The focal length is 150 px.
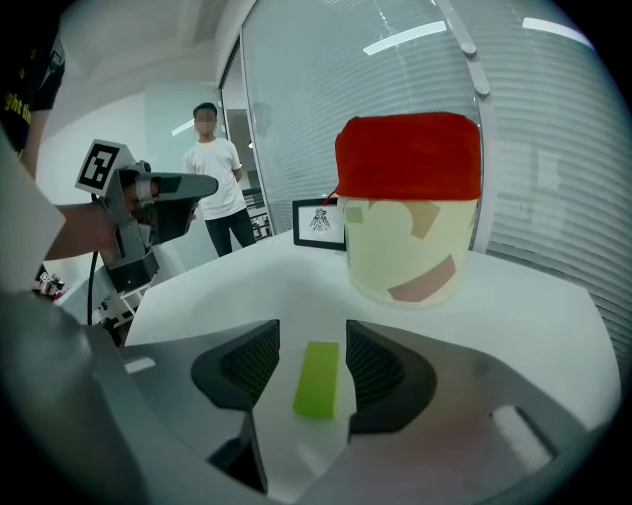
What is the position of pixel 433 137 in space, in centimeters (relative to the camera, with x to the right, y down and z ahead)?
(8.9, -8.6, 7.9)

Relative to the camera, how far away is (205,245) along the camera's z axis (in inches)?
59.22

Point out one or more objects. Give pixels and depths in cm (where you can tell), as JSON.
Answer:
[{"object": "white counter", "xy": [536, 324]}, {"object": "container", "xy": [408, 211], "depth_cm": 11.4}, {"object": "green block", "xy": [319, 380]}]

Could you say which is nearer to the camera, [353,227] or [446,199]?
[446,199]

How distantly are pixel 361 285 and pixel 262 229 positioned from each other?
238.1 centimetres

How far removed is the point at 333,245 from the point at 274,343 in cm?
26.2

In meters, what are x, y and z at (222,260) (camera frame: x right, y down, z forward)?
(-0.251, 0.022, 0.366)

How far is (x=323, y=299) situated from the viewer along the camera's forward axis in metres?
0.198

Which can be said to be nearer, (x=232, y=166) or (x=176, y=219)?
(x=176, y=219)

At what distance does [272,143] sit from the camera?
0.680 meters

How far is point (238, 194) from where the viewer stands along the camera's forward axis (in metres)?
1.128

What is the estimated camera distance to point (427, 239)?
11.6 centimetres

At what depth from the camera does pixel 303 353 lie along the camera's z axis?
0.134m

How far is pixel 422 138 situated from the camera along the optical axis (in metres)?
0.082

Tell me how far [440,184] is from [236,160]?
4.613 feet

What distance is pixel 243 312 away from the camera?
195mm

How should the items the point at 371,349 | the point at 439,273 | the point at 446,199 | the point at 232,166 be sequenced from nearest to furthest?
the point at 371,349
the point at 446,199
the point at 439,273
the point at 232,166

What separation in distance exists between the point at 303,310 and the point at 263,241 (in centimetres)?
31.9
